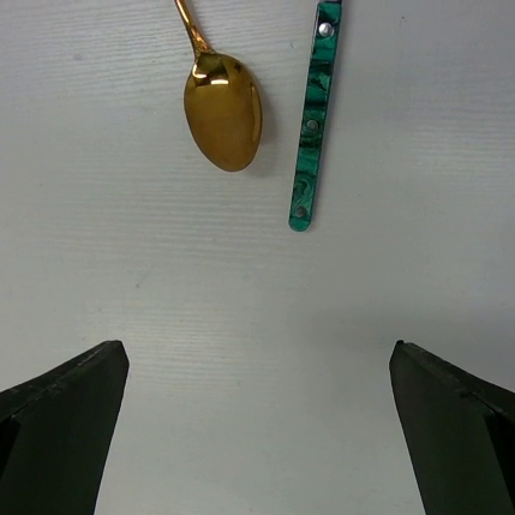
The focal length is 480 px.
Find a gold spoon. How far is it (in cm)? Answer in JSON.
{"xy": [223, 107], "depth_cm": 24.3}
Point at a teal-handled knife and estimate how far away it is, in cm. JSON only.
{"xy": [311, 167], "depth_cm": 25.4}
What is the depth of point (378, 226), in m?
0.263
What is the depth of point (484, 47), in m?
0.226
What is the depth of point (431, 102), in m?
0.239
